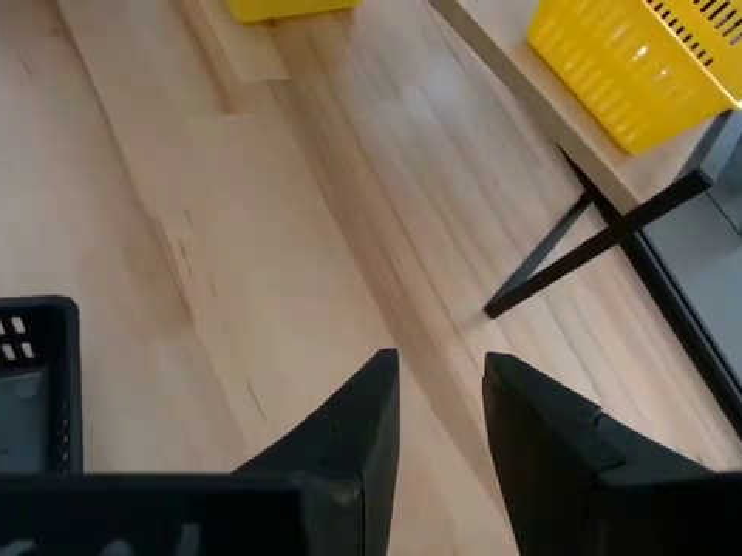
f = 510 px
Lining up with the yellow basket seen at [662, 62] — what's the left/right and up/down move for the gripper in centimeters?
right by 10.8 cm, then up by 6.9 cm
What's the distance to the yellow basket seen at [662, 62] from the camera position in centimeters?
22.9 cm
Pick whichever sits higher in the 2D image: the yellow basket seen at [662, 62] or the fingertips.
the yellow basket seen at [662, 62]
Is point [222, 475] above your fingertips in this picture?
no
